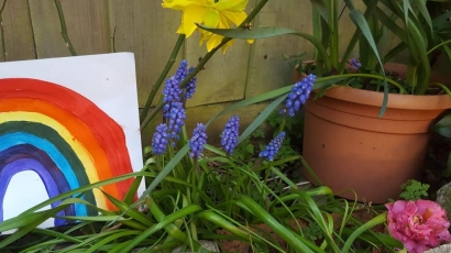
To grasp the blue muscari flower spike at (x=298, y=95), the gripper must open about two centimetres.
In the real world, the longest dimension of the blue muscari flower spike at (x=298, y=95) is about five centimetres.
The camera sees the green strap leaf at (x=371, y=42) at a depth of sixty-four centimetres.
Relative to the camera, the blue muscari flower spike at (x=298, y=95) sits at a depth of sixty-two centimetres.
